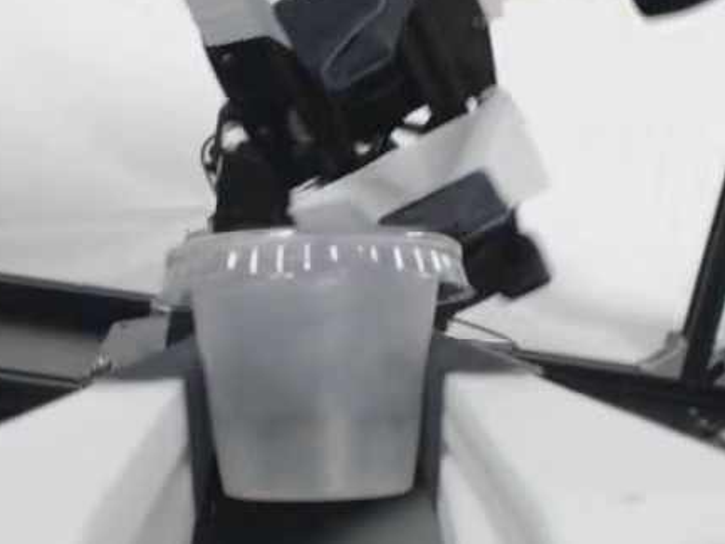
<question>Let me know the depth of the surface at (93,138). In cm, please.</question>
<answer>84.8</answer>
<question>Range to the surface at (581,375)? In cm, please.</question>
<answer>76.5</answer>
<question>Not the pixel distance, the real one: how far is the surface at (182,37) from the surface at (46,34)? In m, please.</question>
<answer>0.102</answer>
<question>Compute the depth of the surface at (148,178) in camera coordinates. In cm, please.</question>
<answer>87.2</answer>
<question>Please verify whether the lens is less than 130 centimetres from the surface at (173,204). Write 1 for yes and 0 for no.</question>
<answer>1</answer>
